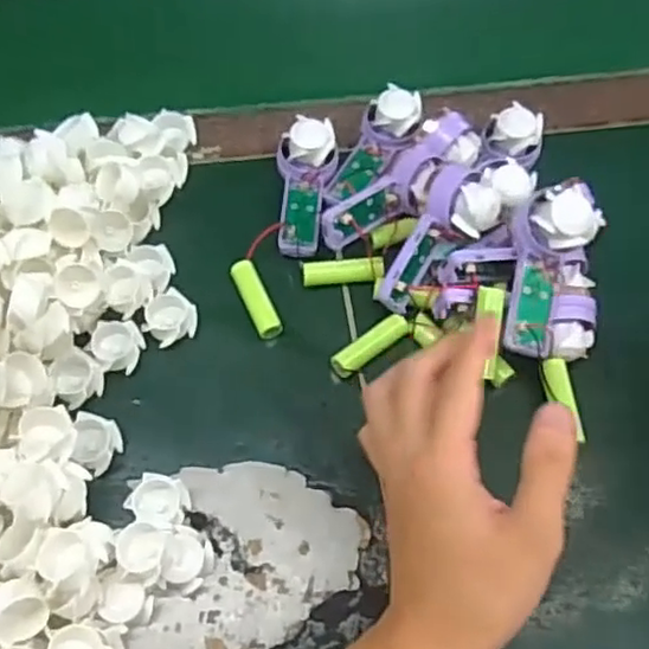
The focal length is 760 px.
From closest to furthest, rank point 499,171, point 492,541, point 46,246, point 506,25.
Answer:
point 492,541 < point 46,246 < point 499,171 < point 506,25

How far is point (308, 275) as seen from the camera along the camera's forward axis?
460 mm

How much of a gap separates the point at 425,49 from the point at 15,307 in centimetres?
54.9

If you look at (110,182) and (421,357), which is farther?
(110,182)

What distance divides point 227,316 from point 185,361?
0.037 m

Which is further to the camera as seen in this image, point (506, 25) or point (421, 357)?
point (506, 25)

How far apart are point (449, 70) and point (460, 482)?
1.893 feet

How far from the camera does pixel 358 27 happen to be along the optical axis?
765 mm

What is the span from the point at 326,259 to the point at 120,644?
0.250 metres

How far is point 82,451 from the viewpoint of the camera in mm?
402

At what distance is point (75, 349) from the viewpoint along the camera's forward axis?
41.8 cm

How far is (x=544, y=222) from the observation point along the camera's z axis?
0.411 meters

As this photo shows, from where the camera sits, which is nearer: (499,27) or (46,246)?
(46,246)

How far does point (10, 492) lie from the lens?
35.4 cm

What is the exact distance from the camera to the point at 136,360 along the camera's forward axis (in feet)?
1.395

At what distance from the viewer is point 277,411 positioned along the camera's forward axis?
0.434 metres

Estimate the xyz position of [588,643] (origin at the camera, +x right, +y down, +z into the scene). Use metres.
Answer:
(0.131, 0.159, 0.380)

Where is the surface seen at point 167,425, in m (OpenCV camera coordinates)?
(-0.090, 0.058, 0.426)

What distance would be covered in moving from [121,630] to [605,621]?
0.242 m

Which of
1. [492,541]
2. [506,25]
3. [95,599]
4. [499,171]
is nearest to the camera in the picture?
[492,541]

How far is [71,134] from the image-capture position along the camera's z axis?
469 mm

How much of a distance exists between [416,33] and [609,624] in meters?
0.591

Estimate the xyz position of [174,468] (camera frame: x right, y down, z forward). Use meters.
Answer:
(-0.083, 0.080, 0.413)
